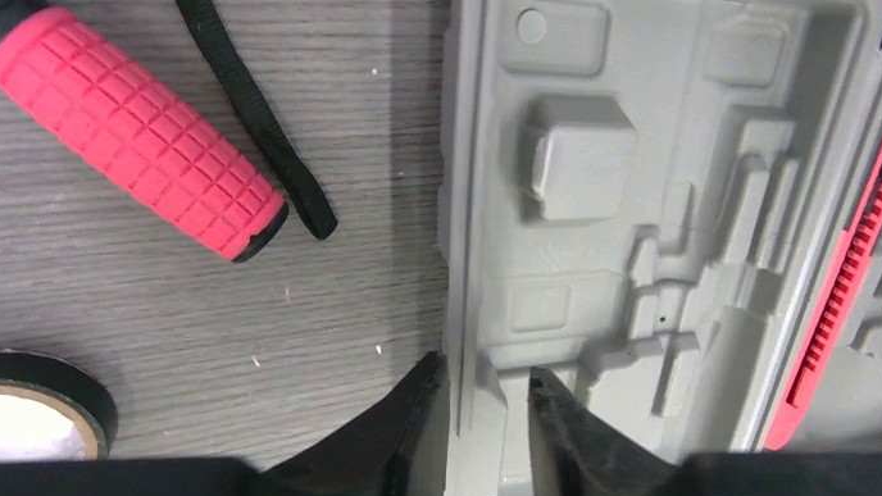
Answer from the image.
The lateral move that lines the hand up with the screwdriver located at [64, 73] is 7.5 cm left.
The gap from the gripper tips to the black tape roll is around 10.9 cm.
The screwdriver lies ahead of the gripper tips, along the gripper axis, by 1.5 cm.
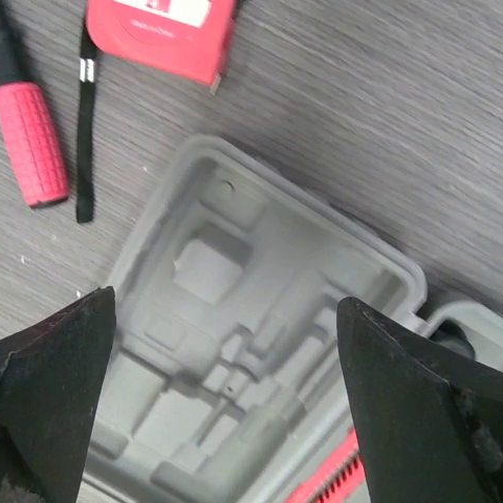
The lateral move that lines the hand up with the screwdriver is 8.9 cm left.
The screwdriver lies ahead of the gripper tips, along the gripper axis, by 9.1 cm.
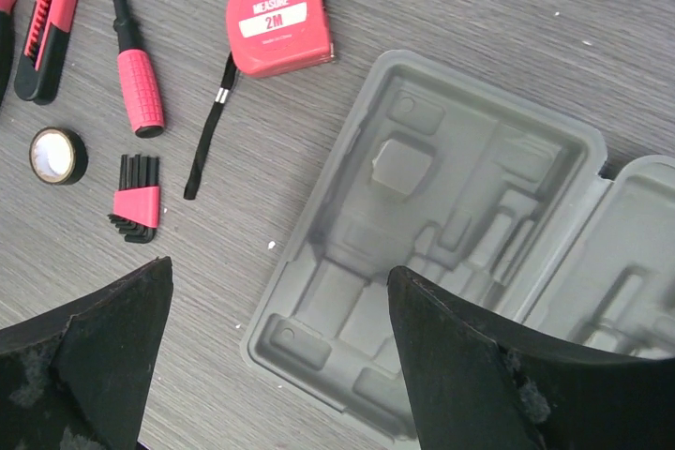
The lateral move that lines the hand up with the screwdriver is 9.4 cm left.
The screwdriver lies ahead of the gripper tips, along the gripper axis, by 15.9 cm.
